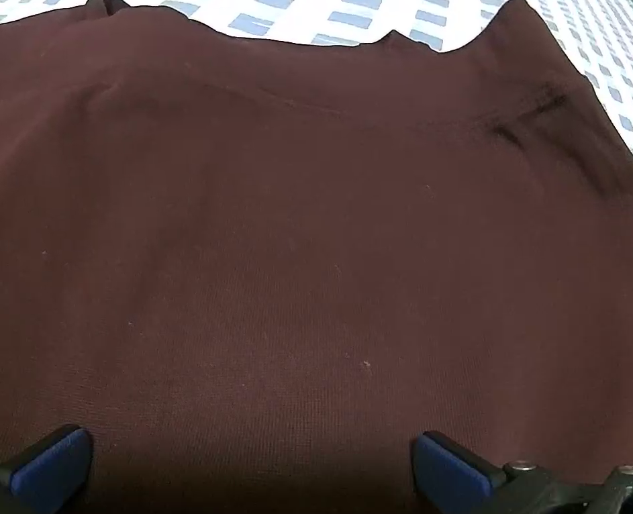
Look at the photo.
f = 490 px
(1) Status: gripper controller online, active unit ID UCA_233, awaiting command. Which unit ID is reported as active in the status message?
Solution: The active unit ID is reported as UCA_233.
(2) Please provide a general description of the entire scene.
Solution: A dark reddish-brown piece of fabric is spread out and fills most of the view, with some creases near its upper right. Beneath it, at the top, a white surface with a pattern of bluish-grey blocks is visible. Two gripper fingers with blue pads appear at the lower edge of the image.
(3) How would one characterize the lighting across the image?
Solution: Brighter at the top, darker toward the bottom
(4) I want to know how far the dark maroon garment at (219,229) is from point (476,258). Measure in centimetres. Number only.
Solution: 10.9
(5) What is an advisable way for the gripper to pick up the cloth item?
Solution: It should pinch a raised fold or a free edge gently and lift slowly to avoid pulling the fabric out of shape.
